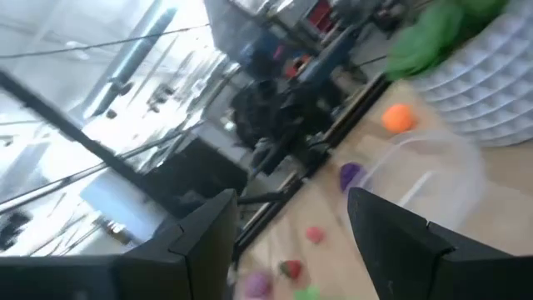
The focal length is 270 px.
**Question:** If you cut the photo in half but wanted to keep the orange ball, which half would you throw away, left or right?
**Answer:** left

**Question:** With left and right reversed by mistake, which of the small red strawberry at x=291, y=266 or the orange ball would be picked as 'the one on the right'?
**Answer:** the small red strawberry

